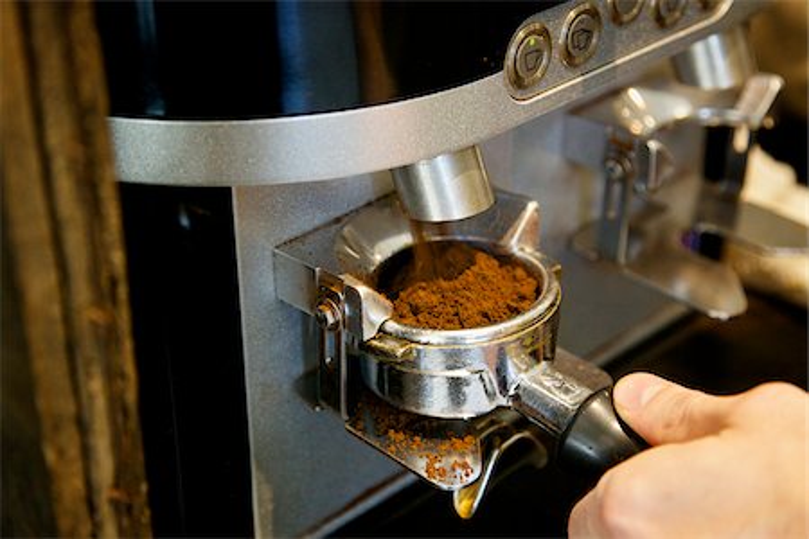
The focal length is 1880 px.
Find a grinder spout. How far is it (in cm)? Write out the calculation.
Pixel: (444, 187)
Endpoints: (398, 193), (488, 180)
Apparent size = sqrt((488 - 398)**2 + (193 - 180)**2) = 91 px
True size ~ 3.5 cm
Depth = focal length * true size / apparent size = 1880 * 3.5 / 91 = 72.3 cm
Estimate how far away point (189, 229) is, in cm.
72.4
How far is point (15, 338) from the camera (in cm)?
61.6
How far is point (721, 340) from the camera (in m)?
0.972
